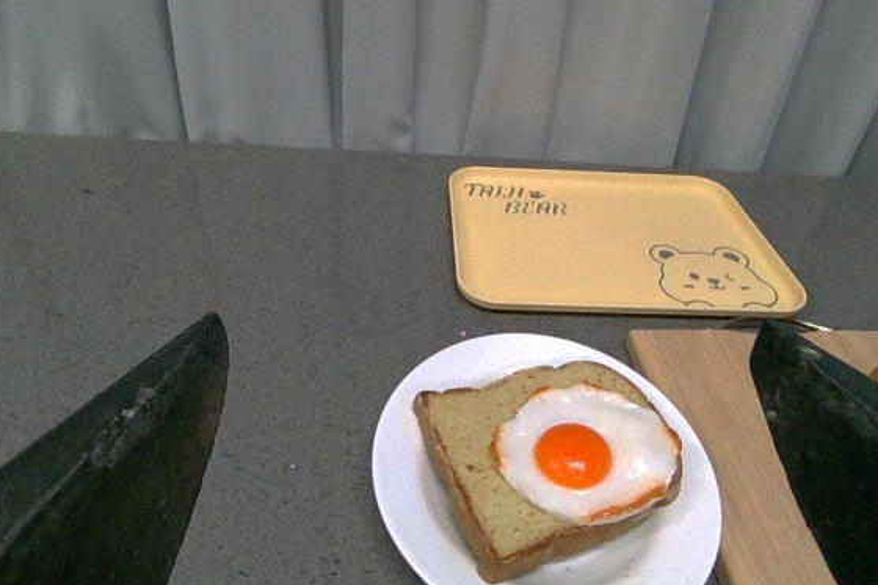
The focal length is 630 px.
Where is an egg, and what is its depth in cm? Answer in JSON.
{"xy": [590, 455], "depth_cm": 32.8}
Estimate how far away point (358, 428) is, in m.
0.41
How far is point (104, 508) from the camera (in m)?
0.07
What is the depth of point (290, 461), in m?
0.39
